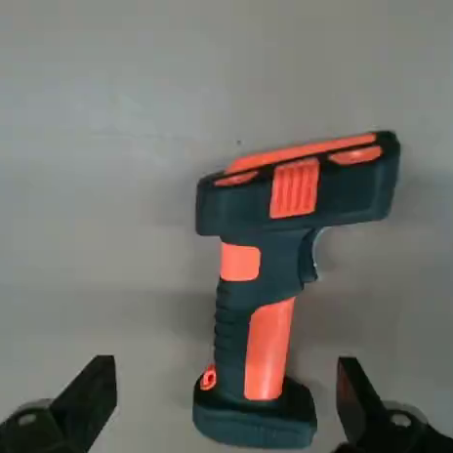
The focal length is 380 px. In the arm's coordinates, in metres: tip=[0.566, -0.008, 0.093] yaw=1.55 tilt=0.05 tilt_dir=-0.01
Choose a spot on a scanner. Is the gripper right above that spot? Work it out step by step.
Scanner: at (285, 283)
Spot straight below the gripper: (235, 311)
Offset right in the picture ~ 0.028 m
Offset up in the picture ~ 0.018 m
Picture right, in the arm's axes = (cos(yaw), sin(yaw)) = (cos(1.55), sin(1.55)) = (0.021, 1.000)
Picture up, in the arm's axes = (-sin(yaw), cos(yaw)) = (-1.000, 0.021)
Move = offset right * picture right + offset up * picture up = 0.028 * (0.021, 1.000) + 0.018 * (-1.000, 0.021) = (-0.017, 0.028) m
Target = tip + move = (0.566, -0.008) + (-0.017, 0.028) = (0.549, 0.020) m
Length of the move = sqrt((-0.017)**2 + 0.028**2) = 0.033 m
Lined up (within 0.02 m)? 0.033 >= 0.02, so no
